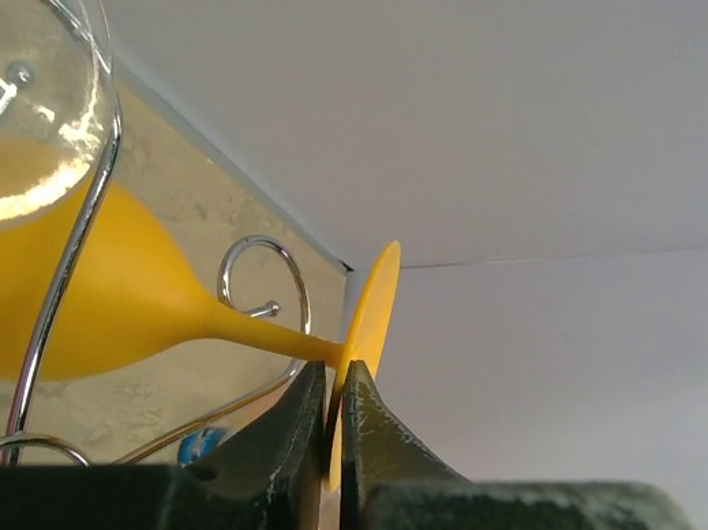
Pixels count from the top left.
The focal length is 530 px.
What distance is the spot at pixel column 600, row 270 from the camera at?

87cm

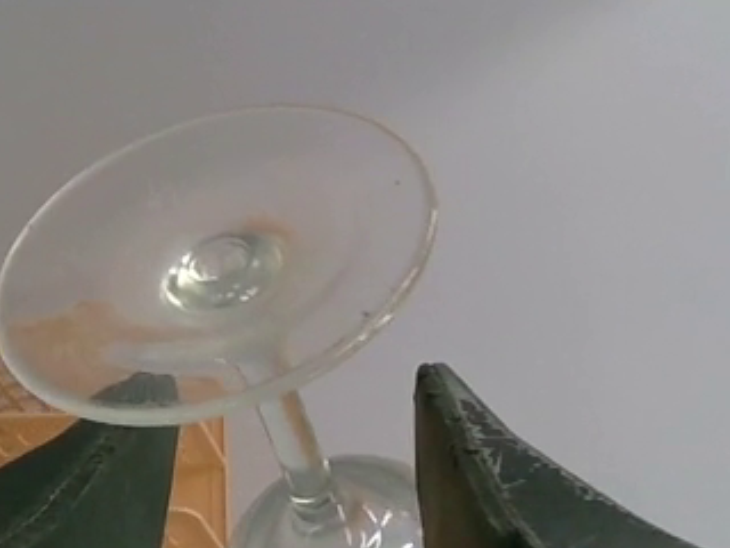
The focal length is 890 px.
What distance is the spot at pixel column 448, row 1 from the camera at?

82cm

